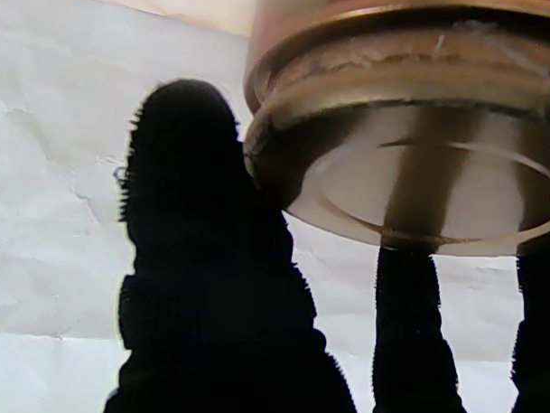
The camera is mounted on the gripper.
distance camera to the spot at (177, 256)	8.5 cm
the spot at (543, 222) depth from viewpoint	10.6 cm
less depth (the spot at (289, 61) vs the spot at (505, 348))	The spot at (289, 61)
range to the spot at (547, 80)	7.2 cm
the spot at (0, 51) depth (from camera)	37.2 cm
